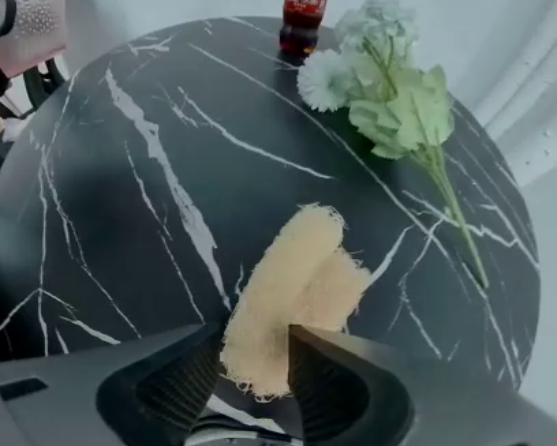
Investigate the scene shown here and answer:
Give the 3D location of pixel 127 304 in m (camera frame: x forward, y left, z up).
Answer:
(0.105, 0.095, -0.053)

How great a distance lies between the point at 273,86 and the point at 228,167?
0.139 metres

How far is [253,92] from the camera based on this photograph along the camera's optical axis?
21.2cm

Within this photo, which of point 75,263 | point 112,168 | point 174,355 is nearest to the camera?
point 174,355

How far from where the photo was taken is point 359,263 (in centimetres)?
14.4

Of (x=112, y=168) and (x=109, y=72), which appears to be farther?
(x=109, y=72)

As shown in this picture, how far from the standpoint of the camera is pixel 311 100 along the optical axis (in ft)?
0.646

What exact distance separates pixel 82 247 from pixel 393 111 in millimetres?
256

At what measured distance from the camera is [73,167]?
0.449 ft

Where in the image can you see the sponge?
[295,281]

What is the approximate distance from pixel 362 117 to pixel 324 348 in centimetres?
18.1

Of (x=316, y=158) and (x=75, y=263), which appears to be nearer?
(x=75, y=263)

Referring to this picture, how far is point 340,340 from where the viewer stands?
0.077 m

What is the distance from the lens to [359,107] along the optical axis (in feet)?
0.549

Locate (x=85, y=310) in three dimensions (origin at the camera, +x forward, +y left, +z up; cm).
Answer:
(9.6, 12.7, -5.9)

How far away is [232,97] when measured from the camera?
20.3 centimetres

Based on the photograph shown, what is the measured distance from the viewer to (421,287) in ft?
0.472

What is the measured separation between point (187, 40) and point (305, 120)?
0.292 meters
